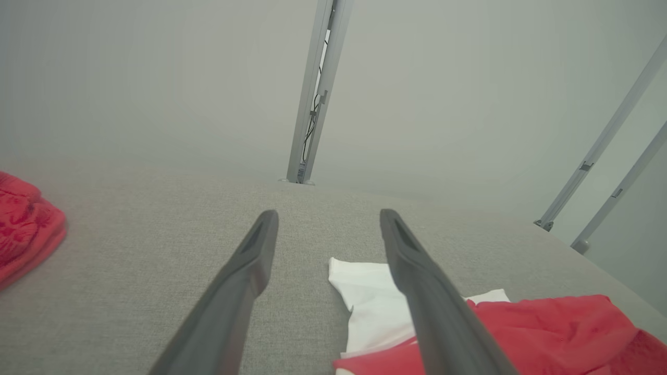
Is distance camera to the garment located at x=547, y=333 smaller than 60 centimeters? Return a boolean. True
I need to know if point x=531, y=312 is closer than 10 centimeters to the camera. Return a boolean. False
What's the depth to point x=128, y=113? That's 58.7 centimeters.
